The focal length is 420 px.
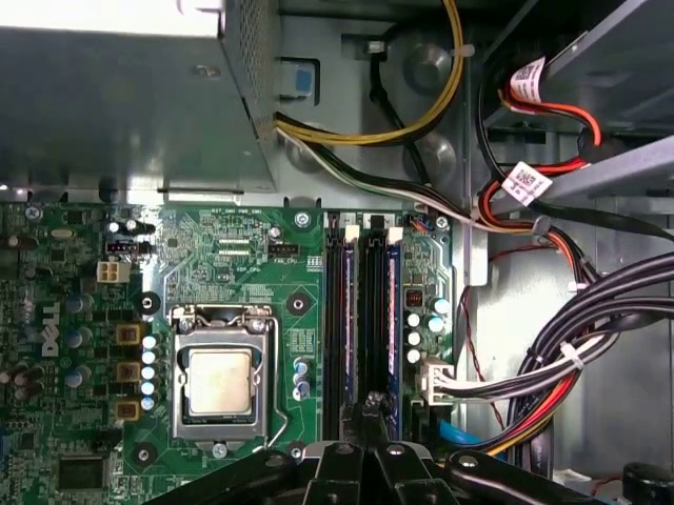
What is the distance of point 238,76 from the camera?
92 mm

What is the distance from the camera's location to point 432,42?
9.23 inches

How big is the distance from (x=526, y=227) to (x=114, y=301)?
0.205m

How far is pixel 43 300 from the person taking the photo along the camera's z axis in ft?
0.670

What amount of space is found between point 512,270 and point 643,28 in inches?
5.31

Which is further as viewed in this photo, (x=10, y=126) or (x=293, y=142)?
(x=293, y=142)

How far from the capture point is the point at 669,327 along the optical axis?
25.0 cm

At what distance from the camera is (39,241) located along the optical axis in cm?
20.5

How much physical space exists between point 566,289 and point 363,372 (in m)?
0.132

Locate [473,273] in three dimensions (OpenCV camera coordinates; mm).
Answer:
(74, 9, 226)

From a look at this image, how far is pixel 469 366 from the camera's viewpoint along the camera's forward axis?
23.1cm

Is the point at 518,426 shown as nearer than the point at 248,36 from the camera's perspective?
No

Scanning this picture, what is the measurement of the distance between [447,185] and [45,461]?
248 millimetres

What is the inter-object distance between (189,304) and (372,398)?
0.333ft

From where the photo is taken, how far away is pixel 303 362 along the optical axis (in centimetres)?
21.0

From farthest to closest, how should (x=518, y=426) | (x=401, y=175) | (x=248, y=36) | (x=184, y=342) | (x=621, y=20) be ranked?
(x=401, y=175) → (x=184, y=342) → (x=518, y=426) → (x=621, y=20) → (x=248, y=36)

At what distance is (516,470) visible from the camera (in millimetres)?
98

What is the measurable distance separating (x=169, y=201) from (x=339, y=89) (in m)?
0.110

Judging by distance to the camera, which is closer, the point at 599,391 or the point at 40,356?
the point at 40,356

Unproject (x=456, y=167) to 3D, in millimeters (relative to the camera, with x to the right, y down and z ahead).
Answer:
(67, -50, 232)

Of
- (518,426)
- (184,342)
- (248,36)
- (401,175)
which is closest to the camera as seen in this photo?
(248,36)

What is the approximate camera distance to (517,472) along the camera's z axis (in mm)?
97

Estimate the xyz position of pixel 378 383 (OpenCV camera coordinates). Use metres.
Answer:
(0.020, 0.062, 0.206)
